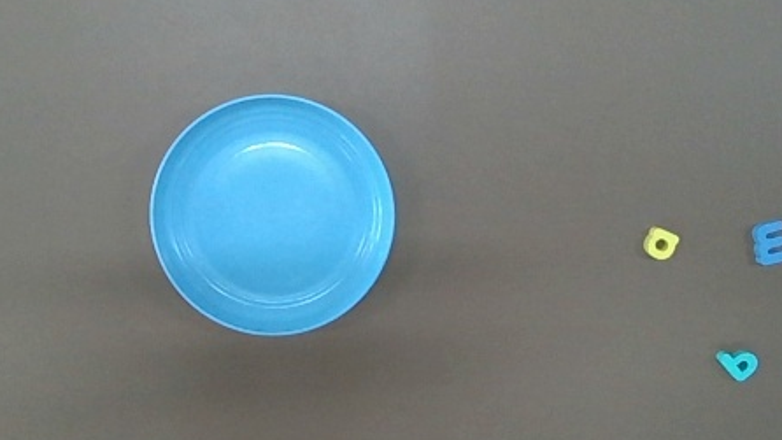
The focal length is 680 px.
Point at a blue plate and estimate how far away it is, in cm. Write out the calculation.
Position in the image: (272, 204)
Edge pixels: (149, 214), (393, 214)
Apparent size = 393 - 149 = 244 px
Actual size ≈ 19.7 cm
Distance from the camera = focal length · actual size / apparent size = 680 · 19.7 / 244 = 54.9 cm
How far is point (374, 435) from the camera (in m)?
0.605
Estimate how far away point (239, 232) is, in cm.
57.1
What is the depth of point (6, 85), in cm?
55.6
